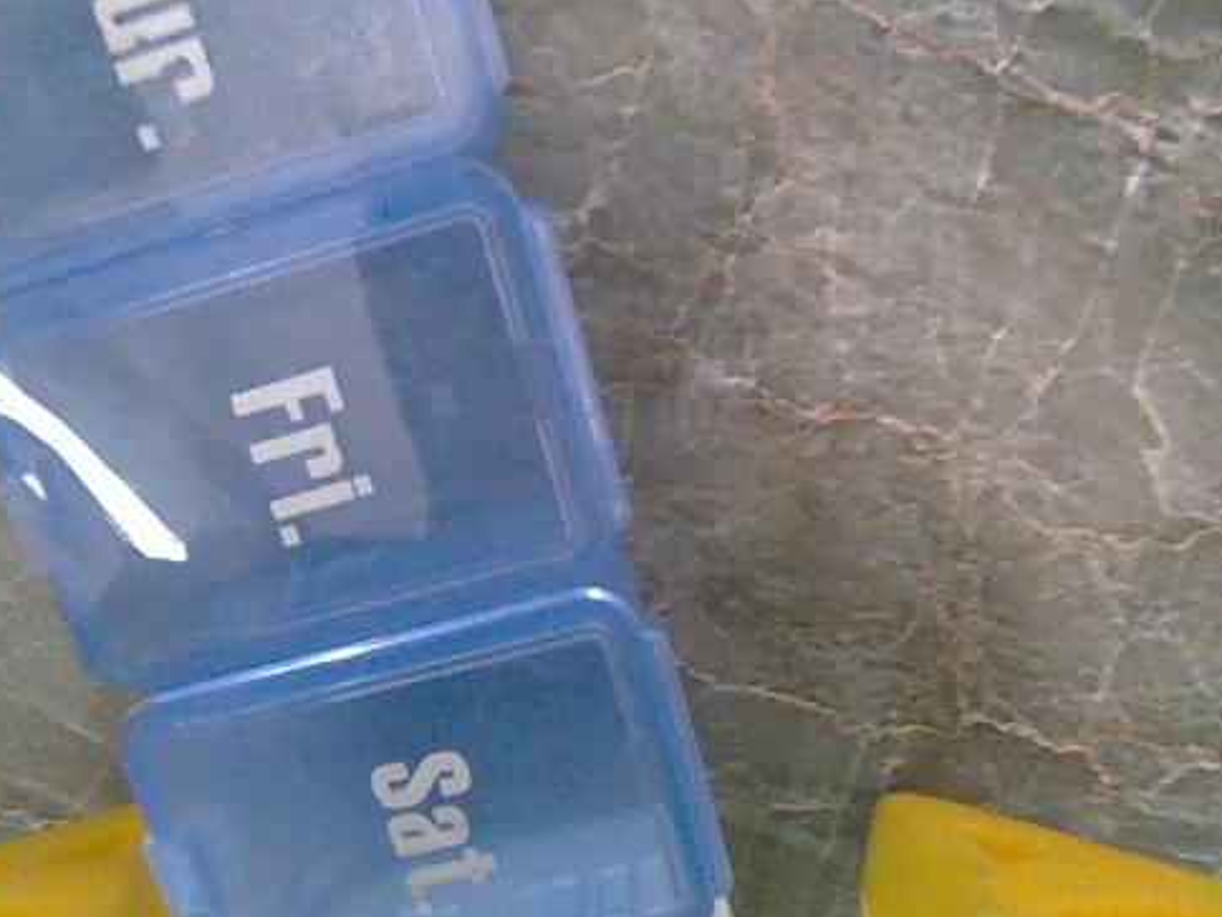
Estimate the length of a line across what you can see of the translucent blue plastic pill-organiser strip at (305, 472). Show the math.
Physical span ≈ 3.9 cm
Opposite edges: (28, 551), (594, 391)
Span in pixels = √((594 - 28)² + (551 - 391)²) = 588 px
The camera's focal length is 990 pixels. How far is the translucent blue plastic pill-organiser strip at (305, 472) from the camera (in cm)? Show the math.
Depth = focal length × physical span / span in pixels = 990 × 3.9 / 588 = 6.6 cm
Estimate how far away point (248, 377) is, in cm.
6.3
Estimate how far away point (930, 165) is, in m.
0.080
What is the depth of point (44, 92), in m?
0.061
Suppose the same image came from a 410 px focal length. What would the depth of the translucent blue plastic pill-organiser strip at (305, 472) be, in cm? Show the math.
Depth = focal length × physical span / span in pixels = 410 × 3.9 / 588 = 2.7 cm
